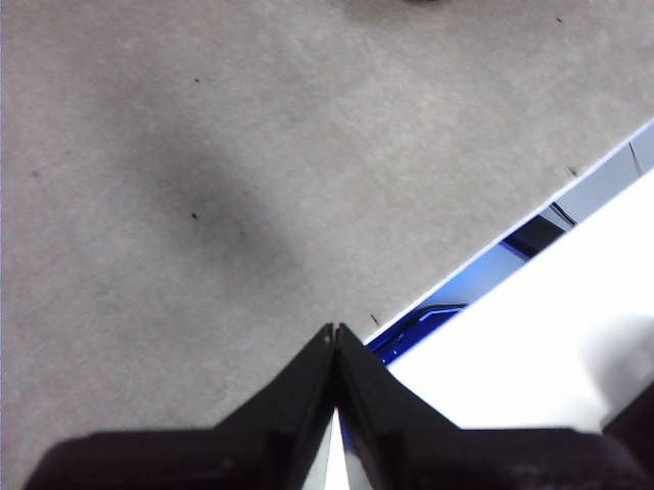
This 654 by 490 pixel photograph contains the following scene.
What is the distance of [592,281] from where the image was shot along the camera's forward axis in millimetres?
364

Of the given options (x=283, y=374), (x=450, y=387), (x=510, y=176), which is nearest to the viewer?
(x=283, y=374)

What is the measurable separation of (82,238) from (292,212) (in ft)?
0.51

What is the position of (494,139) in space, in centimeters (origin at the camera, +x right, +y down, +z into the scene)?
(13.6, -9.1, 39.8)

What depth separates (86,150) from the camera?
0.36m

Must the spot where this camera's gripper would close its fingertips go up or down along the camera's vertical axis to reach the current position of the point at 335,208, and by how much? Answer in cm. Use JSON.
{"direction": "up", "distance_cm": 5.6}

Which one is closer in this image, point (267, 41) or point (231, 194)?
point (231, 194)

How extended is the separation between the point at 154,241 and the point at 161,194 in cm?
3.8

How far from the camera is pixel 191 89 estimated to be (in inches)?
15.17

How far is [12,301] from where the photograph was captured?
32.3 cm

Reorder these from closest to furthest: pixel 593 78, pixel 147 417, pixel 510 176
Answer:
pixel 147 417 < pixel 510 176 < pixel 593 78

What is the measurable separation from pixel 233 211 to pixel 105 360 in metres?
0.14

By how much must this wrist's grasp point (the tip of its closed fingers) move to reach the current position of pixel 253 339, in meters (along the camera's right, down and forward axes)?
(-0.057, 0.040, 0.197)

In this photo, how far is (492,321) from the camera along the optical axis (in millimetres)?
348

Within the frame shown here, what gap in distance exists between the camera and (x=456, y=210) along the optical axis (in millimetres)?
375

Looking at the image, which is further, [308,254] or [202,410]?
[308,254]

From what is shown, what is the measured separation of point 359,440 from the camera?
89mm

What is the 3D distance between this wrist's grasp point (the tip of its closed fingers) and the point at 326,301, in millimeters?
211

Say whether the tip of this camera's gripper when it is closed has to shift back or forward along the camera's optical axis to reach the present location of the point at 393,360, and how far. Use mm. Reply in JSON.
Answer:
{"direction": "forward", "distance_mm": 202}

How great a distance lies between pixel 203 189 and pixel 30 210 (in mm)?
125

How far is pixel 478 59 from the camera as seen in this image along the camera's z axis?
421mm

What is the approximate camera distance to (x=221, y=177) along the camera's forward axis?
36.4 centimetres

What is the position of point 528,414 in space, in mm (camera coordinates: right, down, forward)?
(137, 120, 330)

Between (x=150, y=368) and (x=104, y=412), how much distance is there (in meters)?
0.04

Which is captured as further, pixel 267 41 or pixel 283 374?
pixel 267 41

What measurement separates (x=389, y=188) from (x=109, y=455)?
1.106 ft

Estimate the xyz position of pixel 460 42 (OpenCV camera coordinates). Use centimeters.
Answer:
(11.4, -18.5, 42.4)
